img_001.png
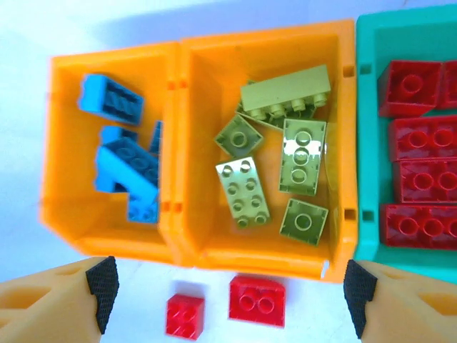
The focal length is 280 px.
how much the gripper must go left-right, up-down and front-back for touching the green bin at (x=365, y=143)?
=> Right: 0.081 metres, up: 0.012 metres and forward: 0.089 metres.
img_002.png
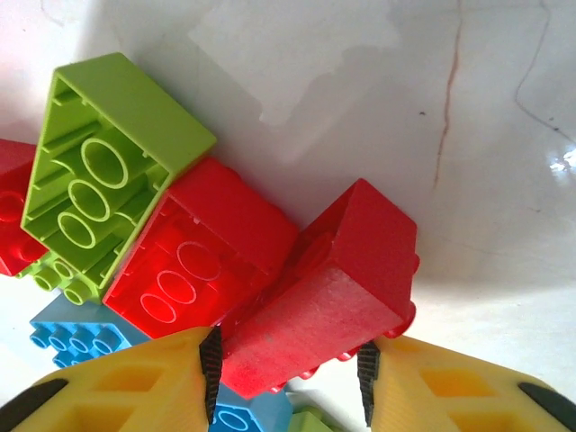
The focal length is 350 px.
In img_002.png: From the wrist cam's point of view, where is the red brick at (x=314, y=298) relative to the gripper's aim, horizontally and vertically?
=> Right: 0.004 metres and up: 0.027 metres.
